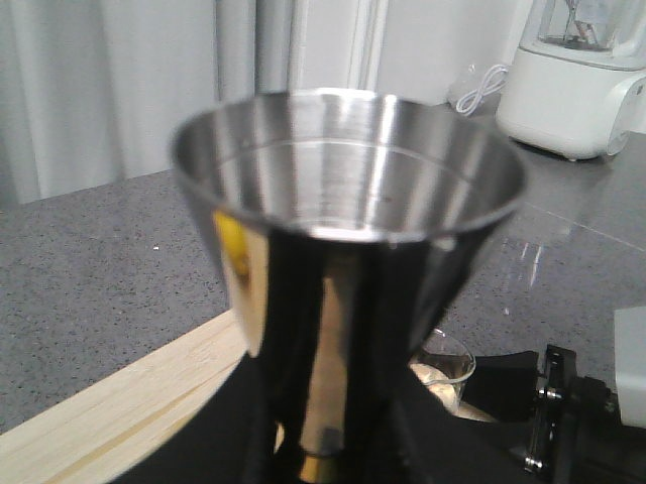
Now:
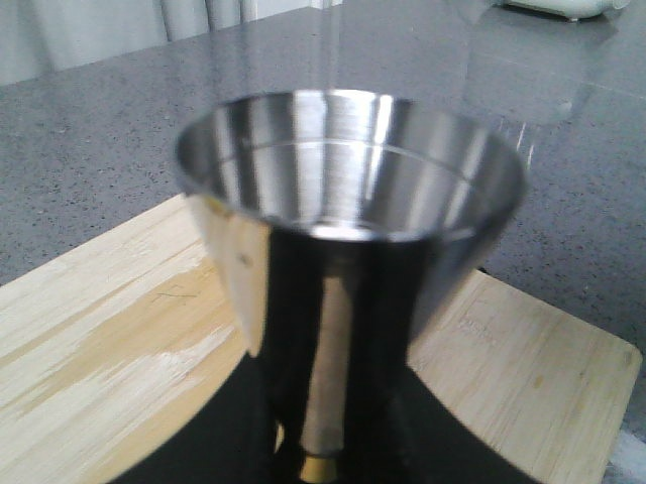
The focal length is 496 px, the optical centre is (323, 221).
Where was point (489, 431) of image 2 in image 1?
out of view
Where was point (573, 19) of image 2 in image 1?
[572, 160]
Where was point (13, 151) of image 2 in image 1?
[96, 253]
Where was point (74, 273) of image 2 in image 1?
[153, 375]
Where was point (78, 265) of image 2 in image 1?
[156, 368]
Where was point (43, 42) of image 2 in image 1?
[121, 154]
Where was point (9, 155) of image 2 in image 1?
[92, 257]
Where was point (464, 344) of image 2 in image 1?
hidden
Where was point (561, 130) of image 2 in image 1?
[554, 270]
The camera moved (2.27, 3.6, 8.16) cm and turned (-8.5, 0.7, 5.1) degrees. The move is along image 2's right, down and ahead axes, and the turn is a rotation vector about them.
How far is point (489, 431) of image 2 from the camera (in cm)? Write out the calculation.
Same point in image 1: out of view, so can't triangulate
Depth by eye: about 21.1 cm
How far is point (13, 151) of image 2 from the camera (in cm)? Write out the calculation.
Same point in image 1: (96, 253)
Lens distortion: small
Corrected for the turn = (96, 253) rotated by (8.5, -0.7, -5.1) degrees = (89, 200)
Parallax in x = 89 - 13 = 76 px
Pixels from centre = 89 - 323 = -234 px
Depth = (focal length * move right - pixels from centre * move ahead) / parallax = (496 * 2.27 - (-234) * 8.16) / 76 = (1125.92 - (-1909.44)) / 76 = 3035.36 / 76 = 39.9 cm
